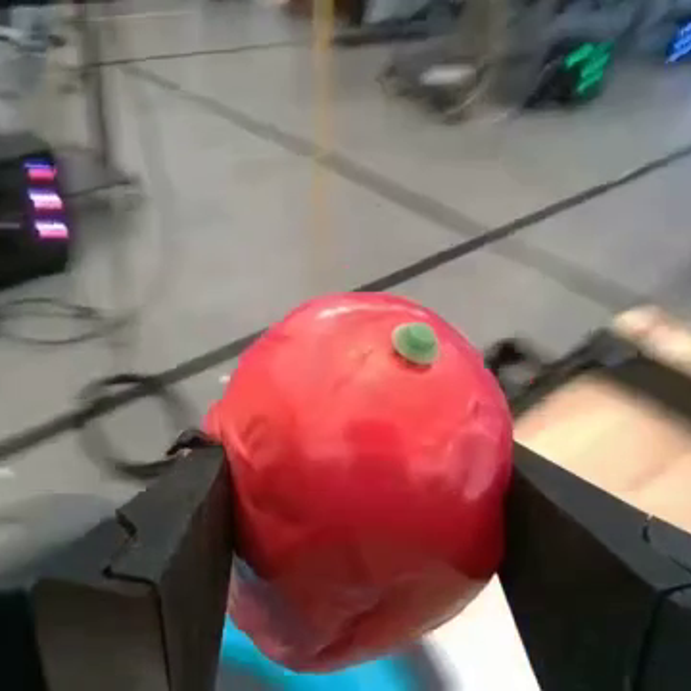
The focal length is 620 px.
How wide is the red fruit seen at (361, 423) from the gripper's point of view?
Best guess: 4.1 cm.
